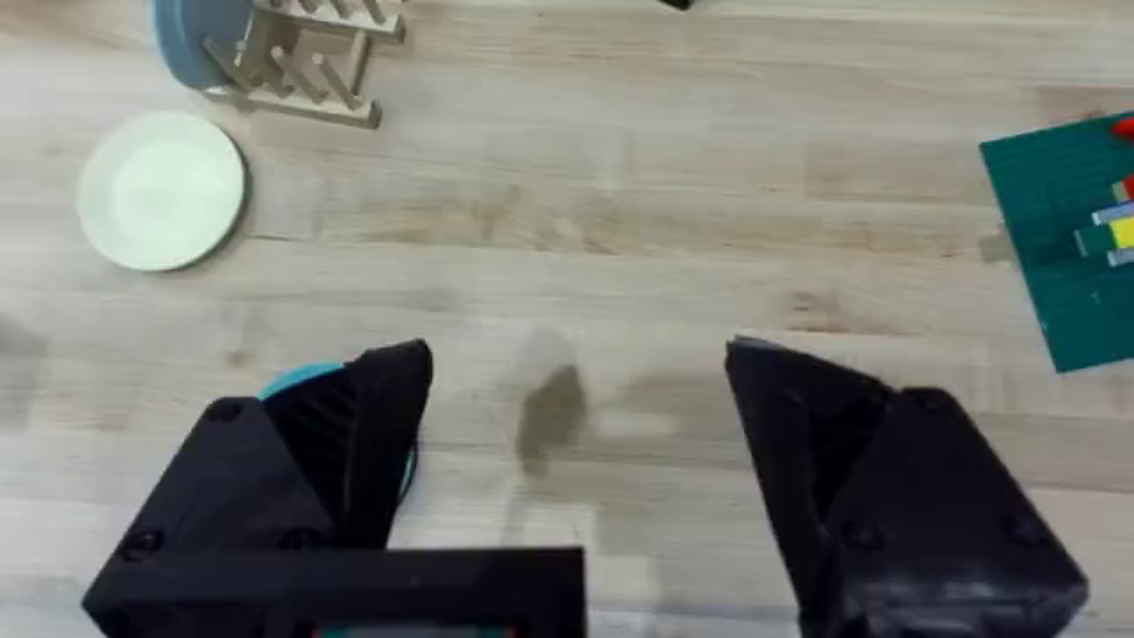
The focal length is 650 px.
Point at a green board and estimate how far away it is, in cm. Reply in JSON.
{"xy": [1056, 167], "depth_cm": 43.5}
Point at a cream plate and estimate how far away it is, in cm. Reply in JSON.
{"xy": [163, 174], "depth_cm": 45.4}
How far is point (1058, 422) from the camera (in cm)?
40.7
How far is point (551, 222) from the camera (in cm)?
44.1
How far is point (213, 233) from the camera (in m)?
0.446
